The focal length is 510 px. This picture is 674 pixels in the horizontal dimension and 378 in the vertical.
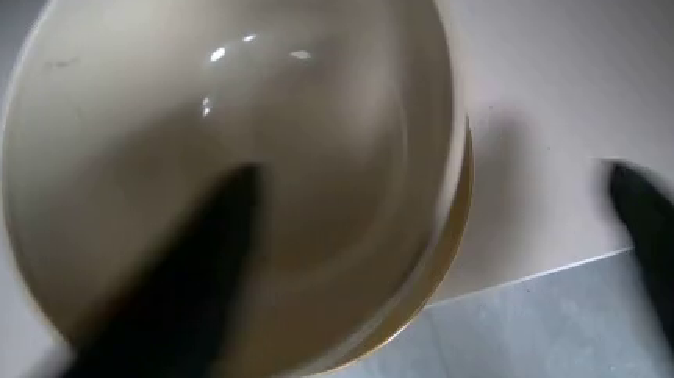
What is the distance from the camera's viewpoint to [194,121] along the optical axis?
0.173 metres

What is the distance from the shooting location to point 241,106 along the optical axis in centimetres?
17.1

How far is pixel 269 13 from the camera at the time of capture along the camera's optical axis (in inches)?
6.14

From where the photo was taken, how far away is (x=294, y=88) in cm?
16.5

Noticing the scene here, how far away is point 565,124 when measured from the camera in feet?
0.618

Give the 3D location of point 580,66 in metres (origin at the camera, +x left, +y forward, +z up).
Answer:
(-0.096, 0.189, 0.048)

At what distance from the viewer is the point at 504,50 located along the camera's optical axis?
0.201m

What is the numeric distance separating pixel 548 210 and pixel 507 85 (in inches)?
2.10

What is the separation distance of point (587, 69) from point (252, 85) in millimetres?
126

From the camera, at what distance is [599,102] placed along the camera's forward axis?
18.4cm

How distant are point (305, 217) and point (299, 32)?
5.8 centimetres

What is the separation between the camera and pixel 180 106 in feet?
0.560

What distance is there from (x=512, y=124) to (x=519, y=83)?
0.056ft

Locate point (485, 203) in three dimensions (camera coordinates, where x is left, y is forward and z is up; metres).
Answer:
(-0.058, 0.193, -0.006)

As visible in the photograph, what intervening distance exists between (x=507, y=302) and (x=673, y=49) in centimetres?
11.4

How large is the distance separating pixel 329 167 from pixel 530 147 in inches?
3.27

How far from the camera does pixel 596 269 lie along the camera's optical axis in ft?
0.573

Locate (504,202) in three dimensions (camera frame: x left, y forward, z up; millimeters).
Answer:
(-65, 192, -5)
